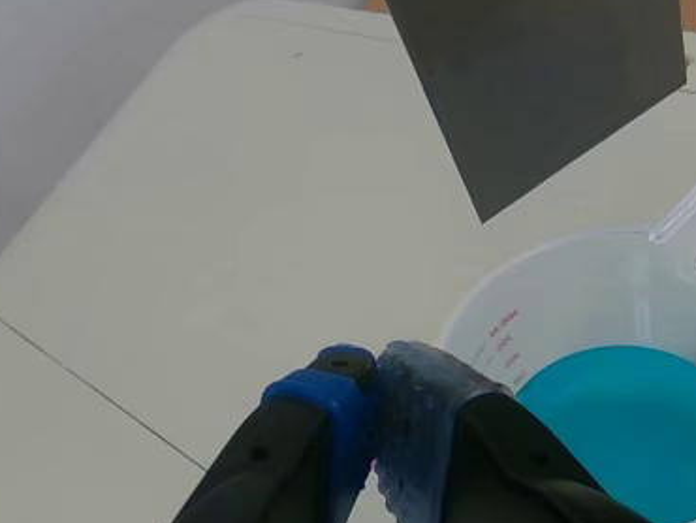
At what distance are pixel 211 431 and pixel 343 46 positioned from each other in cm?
24.2

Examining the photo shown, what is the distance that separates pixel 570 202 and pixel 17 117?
453 millimetres

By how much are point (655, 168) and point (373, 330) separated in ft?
0.45

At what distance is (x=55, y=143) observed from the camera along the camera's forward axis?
0.62 meters

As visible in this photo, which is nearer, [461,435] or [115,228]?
[461,435]

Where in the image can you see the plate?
(529, 36)

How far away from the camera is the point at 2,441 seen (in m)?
0.37

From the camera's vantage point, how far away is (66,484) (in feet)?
1.12

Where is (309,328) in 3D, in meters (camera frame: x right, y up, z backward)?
(-0.018, -0.031, -0.341)

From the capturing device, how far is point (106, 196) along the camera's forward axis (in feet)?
1.49

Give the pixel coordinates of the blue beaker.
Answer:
(642,420)

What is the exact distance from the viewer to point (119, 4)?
63.5cm

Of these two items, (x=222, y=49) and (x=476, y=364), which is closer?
(x=476, y=364)

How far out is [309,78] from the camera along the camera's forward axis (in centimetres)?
44.4

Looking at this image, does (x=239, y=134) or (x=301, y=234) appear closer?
(x=301, y=234)

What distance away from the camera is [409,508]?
4.60 inches

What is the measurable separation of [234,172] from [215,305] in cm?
8.9

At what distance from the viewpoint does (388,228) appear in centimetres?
35.8

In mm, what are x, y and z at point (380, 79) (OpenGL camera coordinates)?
(17, 98, -419)
